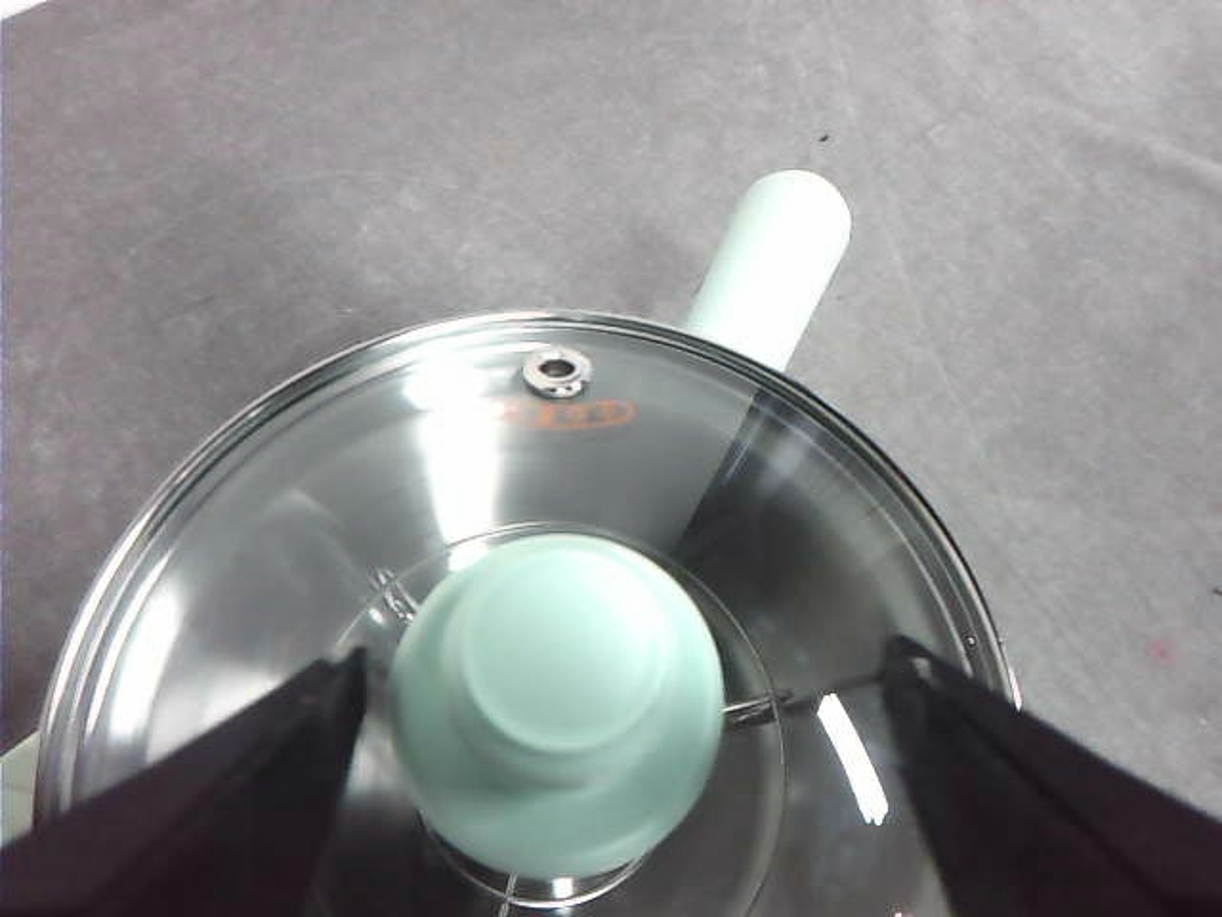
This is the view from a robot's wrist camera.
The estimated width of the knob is 4.7cm.
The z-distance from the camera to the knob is 10.9cm.
